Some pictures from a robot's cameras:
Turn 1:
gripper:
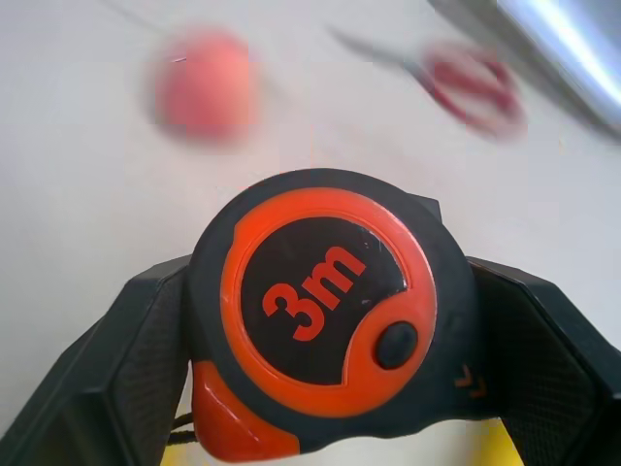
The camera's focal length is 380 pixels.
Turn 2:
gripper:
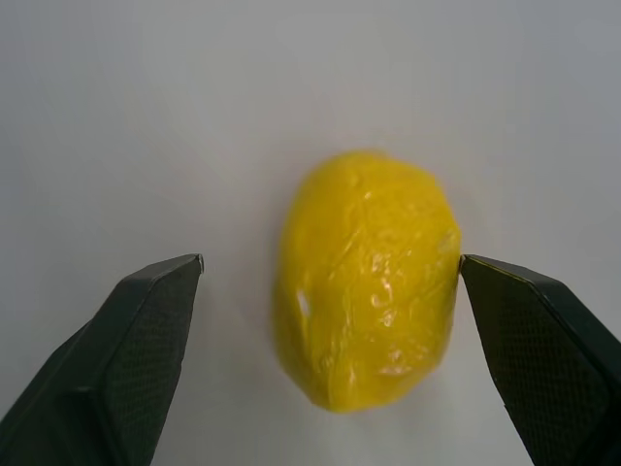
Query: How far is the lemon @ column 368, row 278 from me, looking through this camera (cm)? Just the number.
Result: 8.3
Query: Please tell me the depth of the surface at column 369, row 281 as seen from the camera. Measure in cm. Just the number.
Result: 8.3
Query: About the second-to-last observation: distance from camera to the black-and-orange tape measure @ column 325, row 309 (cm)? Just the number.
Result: 7.4
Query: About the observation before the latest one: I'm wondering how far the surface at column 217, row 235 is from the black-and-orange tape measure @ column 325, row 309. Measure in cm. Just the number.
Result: 2.7
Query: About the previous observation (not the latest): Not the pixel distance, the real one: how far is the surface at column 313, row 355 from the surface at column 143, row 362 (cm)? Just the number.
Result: 3.0
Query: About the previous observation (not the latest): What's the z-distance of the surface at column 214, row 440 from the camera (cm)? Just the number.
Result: 7.2
